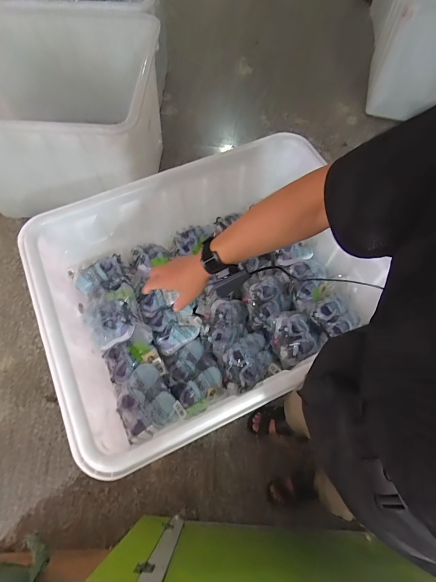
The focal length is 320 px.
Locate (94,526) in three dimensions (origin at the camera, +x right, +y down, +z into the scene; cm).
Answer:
(-44.6, 85.3, 115.0)

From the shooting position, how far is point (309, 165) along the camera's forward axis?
3.547 ft

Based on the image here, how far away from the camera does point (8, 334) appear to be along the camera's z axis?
56.35 inches

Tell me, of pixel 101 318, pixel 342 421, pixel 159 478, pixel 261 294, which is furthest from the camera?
pixel 159 478

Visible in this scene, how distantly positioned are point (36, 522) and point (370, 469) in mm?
1275

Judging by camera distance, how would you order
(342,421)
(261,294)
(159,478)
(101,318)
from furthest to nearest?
(159,478) > (261,294) > (101,318) > (342,421)

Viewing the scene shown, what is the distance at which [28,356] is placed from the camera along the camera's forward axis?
140.9 cm

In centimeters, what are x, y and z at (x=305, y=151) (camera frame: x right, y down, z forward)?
(29.1, -46.4, 105.8)

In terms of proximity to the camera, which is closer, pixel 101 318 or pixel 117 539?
pixel 101 318

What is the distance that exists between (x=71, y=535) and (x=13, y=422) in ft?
1.591

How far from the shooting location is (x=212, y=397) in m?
0.963

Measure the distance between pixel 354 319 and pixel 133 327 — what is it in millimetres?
715

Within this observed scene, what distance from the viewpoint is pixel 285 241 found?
0.482m

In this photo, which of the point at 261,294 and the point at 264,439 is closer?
the point at 261,294

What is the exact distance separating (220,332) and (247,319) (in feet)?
0.511

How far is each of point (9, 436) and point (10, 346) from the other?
0.378 meters

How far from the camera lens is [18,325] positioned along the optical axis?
1.448m

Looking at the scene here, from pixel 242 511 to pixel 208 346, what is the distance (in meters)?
0.699

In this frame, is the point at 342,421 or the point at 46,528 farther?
the point at 46,528

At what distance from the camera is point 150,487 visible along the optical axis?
3.932 feet

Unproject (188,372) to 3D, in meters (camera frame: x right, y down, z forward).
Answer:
(-0.092, 0.251, 0.975)

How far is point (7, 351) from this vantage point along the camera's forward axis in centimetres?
141.2

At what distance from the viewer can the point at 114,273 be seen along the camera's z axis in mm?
1050
